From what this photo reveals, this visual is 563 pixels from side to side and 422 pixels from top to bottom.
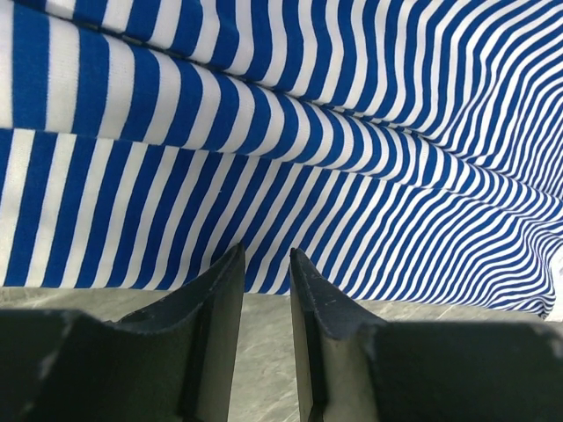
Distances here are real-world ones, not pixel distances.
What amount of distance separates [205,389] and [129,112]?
65 mm

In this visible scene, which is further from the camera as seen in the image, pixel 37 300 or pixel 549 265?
pixel 549 265

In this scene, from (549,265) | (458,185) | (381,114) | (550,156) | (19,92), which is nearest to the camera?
(19,92)

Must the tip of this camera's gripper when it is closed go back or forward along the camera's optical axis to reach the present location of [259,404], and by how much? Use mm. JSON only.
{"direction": "forward", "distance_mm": 91}

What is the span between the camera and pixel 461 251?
22.0 cm

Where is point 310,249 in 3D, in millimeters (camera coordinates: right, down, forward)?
(15, 18, 170)

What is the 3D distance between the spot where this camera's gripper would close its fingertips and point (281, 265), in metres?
0.019

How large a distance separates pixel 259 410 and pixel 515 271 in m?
0.210

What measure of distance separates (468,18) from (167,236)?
14.3cm

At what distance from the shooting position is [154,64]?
0.246 feet

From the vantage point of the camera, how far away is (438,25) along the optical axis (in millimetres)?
127

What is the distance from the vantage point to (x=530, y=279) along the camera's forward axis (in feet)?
0.851

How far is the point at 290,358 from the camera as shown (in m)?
0.222

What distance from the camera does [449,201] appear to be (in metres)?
0.188

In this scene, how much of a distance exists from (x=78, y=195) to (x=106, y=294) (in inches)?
1.84

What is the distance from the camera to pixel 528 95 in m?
0.167

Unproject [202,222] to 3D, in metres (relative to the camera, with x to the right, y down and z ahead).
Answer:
(-0.031, 0.004, 0.138)

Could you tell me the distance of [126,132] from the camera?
7.9cm

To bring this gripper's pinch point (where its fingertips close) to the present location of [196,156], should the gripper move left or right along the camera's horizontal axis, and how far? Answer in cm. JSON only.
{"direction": "left", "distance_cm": 2.4}

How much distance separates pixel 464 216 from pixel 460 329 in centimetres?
19.2

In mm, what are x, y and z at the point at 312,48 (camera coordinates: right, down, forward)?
(9, -47, 98)

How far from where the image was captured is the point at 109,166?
111mm

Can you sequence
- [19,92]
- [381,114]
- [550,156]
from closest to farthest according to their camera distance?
1. [19,92]
2. [381,114]
3. [550,156]

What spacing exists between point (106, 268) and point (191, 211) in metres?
0.038

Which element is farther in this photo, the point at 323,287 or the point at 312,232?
the point at 312,232

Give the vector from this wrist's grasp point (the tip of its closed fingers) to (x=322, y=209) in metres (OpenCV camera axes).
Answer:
(0.025, -0.019, 0.009)

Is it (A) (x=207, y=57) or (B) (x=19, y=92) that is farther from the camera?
(A) (x=207, y=57)
